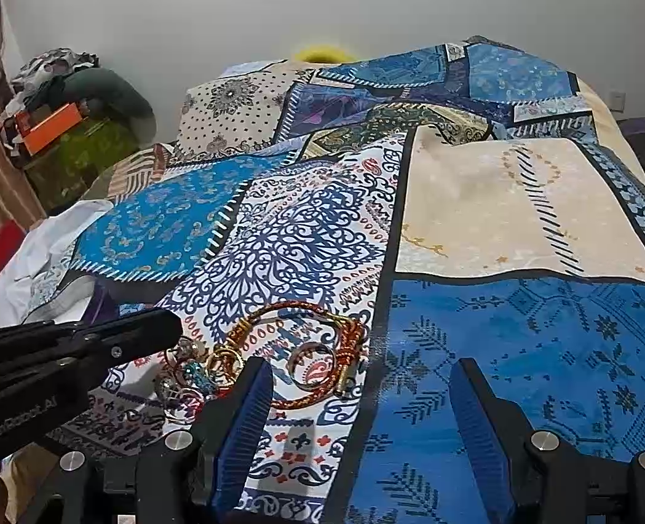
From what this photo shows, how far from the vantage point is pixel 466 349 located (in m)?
0.15

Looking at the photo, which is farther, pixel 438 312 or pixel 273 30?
pixel 273 30

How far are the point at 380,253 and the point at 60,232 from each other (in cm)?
97.9

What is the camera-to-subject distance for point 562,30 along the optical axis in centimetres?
103.5

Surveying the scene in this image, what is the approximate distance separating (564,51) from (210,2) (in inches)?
55.98

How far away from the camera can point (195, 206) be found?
0.37 meters

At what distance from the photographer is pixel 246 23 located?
1299 millimetres

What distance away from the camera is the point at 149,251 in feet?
1.16

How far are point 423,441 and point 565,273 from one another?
0.401 feet

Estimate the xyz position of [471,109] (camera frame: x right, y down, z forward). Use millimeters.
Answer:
(221, -234, 511)

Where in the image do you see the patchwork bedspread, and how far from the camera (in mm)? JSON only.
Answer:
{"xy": [553, 358], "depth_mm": 131}

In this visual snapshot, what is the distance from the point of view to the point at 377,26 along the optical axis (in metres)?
1.23

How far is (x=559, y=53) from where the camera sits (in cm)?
110.5

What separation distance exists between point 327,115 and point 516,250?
0.53 metres

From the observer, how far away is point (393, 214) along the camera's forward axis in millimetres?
244

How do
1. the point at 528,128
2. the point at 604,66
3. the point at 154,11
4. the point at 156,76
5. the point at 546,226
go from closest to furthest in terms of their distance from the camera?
the point at 546,226
the point at 528,128
the point at 604,66
the point at 154,11
the point at 156,76

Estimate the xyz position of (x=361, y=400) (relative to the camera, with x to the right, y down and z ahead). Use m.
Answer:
(0.015, 0.054, 0.142)

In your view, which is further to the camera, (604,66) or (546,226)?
(604,66)
